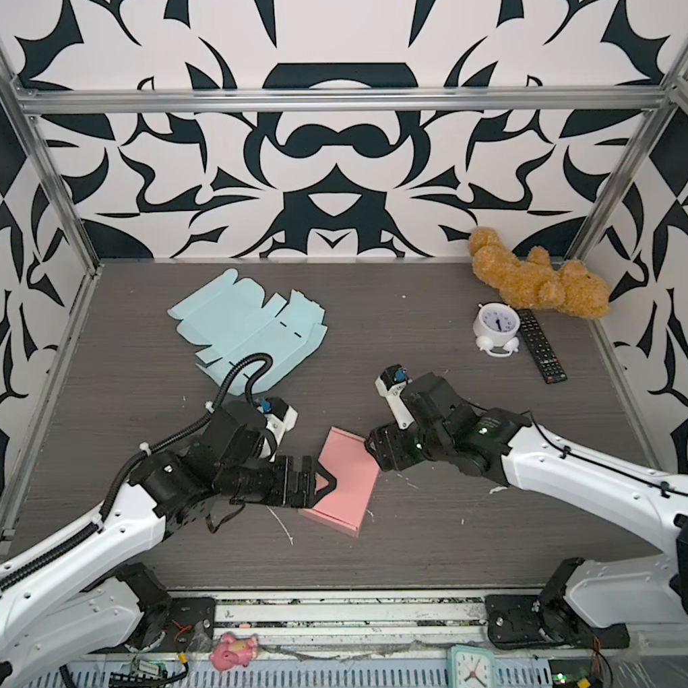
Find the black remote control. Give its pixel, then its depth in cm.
(551, 369), 103.8 cm
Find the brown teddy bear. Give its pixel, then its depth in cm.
(534, 280), 108.8 cm
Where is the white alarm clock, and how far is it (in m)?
(496, 324), 1.090 m
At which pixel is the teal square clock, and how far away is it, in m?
(473, 670), 0.701 m
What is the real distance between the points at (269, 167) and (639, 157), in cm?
75.7
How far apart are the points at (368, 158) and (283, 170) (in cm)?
18.2
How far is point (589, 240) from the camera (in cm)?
121.0
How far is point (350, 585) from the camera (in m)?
0.80
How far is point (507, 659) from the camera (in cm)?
73.2
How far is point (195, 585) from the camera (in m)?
0.79
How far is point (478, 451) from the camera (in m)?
0.61
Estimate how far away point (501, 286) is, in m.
1.08
